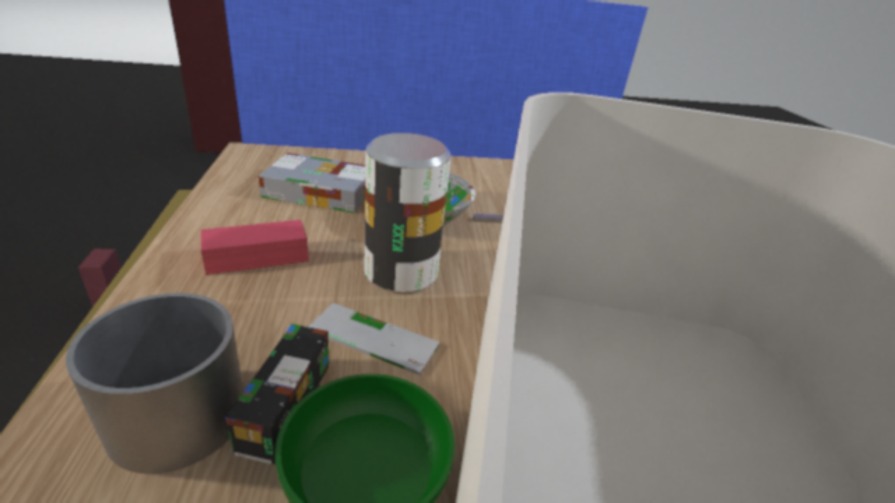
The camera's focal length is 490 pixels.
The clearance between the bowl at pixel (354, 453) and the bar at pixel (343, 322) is 3.9 centimetres.
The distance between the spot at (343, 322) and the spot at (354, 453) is 11.9 centimetres.
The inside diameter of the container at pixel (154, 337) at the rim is 7.1 centimetres.
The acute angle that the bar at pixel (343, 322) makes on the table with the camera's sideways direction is 23 deg.
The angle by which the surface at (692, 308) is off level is 90 deg.
